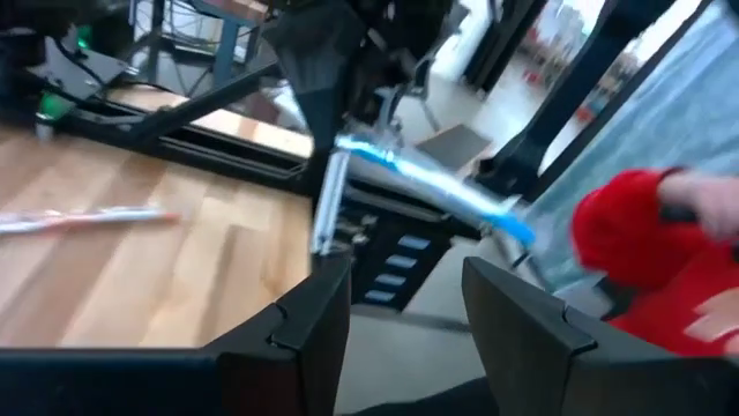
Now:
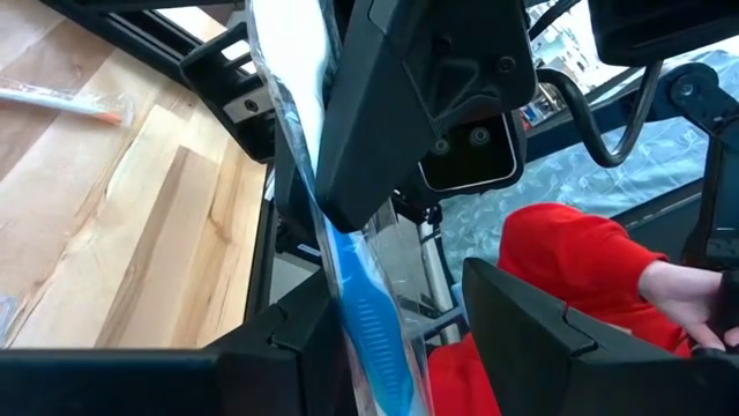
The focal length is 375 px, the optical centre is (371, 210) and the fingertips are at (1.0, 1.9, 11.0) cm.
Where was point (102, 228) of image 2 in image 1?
[173, 304]
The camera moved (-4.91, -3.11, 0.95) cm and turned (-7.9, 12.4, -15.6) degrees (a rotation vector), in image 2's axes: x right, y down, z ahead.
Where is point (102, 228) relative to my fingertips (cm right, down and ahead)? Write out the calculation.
Match in image 1: (173, 304)
Lens distortion: small
Corrected for the turn = (173, 304) rotated by (7.9, -12.4, 15.6) degrees = (45, 185)
Shift in x = 45 - 102 = -57 px
Pixels from centre = 45 - 371 = -326 px
Depth = (focal length * move right - pixels from centre * move ahead) / shift = (375 * (-4.91) - (-326) * 0.95) / (-57) = (-1841.25 - (-309.7)) / (-57) = -1531.55 / (-57) = 26.9 cm
Right of the camera ~ -19.6 cm
Down from the camera ~ 1.3 cm
From the fingertips = (right, down, depth) - fingertips = (-19.6, 1.3, 26.9) - (1.0, 1.9, 11.0) = (-20.6, -0.6, 15.9) cm
Would closing now pinch that exact spot? no
